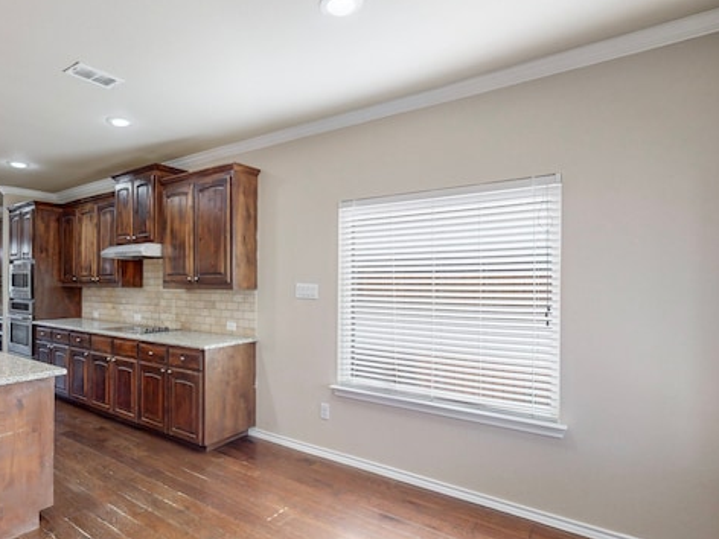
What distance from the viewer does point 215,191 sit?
3.80 m

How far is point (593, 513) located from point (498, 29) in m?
2.63

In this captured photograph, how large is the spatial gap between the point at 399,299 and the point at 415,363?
46 cm

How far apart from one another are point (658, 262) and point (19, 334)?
21.4 feet

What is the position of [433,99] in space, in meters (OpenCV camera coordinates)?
(0.49, -1.15, 3.05)

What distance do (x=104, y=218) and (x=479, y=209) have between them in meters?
4.27

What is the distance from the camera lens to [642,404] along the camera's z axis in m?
2.39

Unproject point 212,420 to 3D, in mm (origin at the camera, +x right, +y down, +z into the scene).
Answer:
(-1214, 1243, 3435)

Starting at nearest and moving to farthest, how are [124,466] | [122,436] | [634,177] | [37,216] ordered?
[634,177] → [124,466] → [122,436] → [37,216]

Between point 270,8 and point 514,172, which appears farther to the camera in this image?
point 514,172

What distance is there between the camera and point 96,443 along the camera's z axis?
347cm

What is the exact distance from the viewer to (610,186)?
251 cm

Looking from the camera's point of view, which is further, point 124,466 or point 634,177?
point 124,466

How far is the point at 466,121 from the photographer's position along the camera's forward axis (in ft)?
9.67

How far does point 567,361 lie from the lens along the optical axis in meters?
2.59

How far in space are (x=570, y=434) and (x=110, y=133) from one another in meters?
4.12

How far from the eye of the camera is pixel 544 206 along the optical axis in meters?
2.69

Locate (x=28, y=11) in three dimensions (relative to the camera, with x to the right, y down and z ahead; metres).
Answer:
(-1.58, -1.23, 1.96)

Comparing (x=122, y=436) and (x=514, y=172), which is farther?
(x=122, y=436)

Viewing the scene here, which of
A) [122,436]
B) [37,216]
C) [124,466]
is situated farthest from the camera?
[37,216]

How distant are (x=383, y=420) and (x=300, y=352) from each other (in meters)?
0.90

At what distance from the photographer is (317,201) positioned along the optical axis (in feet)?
11.7

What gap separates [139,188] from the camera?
426 centimetres
